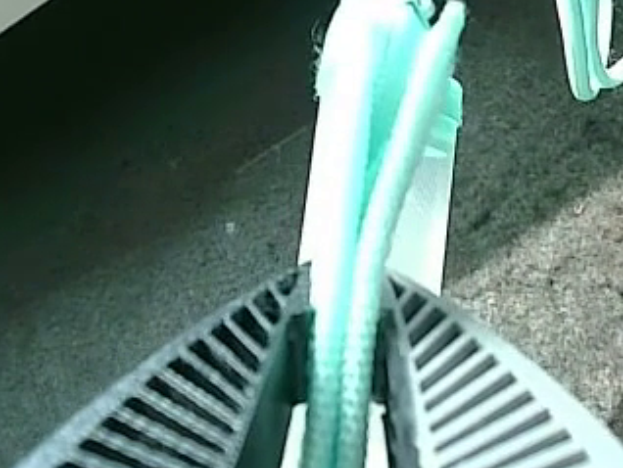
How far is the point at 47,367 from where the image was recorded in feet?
1.164

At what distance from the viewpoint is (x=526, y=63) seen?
1.119 ft

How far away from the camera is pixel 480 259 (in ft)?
1.024

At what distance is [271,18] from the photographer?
40.1 centimetres

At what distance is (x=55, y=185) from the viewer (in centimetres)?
39.9

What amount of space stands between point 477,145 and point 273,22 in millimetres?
121

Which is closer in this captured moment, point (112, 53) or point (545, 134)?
point (545, 134)

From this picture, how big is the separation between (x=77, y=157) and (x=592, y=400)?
243mm

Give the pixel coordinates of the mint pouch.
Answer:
(369, 157)

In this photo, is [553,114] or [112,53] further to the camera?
[112,53]

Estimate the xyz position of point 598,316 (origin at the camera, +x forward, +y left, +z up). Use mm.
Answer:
(290, -94, -27)

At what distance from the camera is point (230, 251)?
1.142ft

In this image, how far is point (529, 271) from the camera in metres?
0.304

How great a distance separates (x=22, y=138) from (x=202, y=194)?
0.107 metres

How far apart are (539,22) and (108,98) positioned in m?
0.196

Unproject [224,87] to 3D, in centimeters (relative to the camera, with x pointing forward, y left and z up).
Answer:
(39.0, 3.8, 6.4)

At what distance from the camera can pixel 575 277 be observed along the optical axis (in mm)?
298
